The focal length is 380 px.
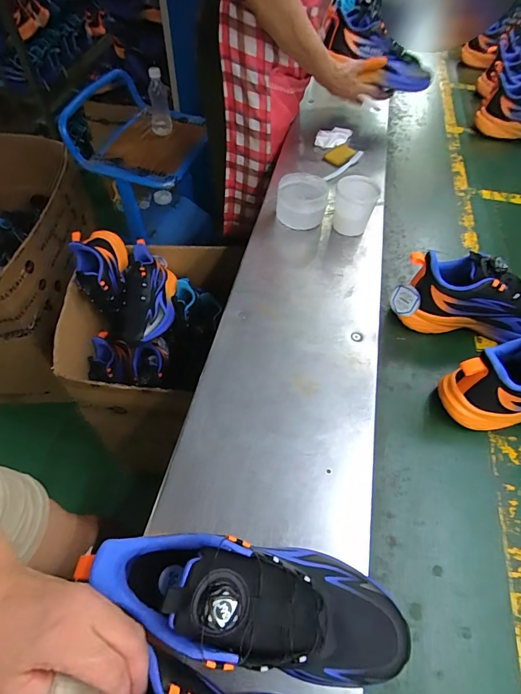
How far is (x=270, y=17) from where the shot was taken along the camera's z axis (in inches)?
26.89

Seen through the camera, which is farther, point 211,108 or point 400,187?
point 211,108

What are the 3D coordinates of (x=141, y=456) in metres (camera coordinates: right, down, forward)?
(-0.311, 0.287, 0.993)

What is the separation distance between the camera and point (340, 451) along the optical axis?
467 millimetres

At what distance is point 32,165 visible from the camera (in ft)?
4.282

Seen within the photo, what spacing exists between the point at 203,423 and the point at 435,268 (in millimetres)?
385

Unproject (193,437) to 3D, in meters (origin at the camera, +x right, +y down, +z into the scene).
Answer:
(-0.083, 0.111, 0.468)

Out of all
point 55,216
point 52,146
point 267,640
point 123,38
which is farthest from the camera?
point 123,38

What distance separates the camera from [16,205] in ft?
4.486

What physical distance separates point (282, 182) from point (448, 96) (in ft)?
2.757

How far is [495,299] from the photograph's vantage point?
531mm

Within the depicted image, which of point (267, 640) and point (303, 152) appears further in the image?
point (303, 152)

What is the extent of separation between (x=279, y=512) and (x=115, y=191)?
1.134 m

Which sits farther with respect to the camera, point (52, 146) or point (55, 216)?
point (52, 146)

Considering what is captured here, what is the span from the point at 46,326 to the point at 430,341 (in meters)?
0.951

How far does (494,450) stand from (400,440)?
0.396 feet

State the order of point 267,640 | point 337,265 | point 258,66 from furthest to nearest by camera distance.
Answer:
point 258,66 > point 337,265 > point 267,640

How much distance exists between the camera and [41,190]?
1331 millimetres

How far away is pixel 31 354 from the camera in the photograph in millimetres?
1043

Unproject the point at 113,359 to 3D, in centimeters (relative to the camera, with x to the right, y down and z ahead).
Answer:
(-35.3, 3.0, 91.5)

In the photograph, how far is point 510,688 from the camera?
0.359m

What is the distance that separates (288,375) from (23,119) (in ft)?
6.246

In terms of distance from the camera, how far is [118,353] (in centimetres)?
92.6
